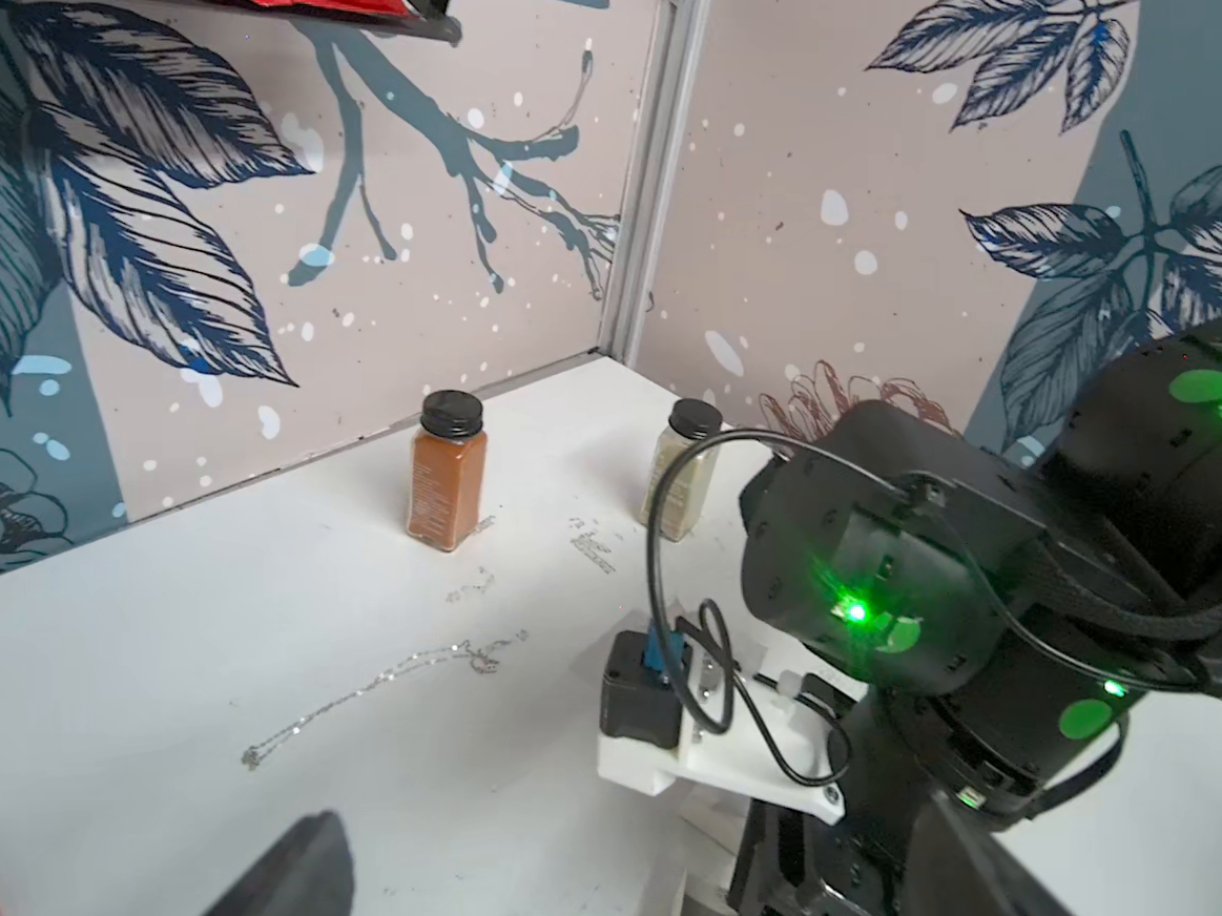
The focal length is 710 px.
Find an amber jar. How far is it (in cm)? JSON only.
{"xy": [447, 471], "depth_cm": 49.7}
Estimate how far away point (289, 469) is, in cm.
61.9
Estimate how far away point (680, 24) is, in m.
0.750
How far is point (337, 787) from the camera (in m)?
0.370
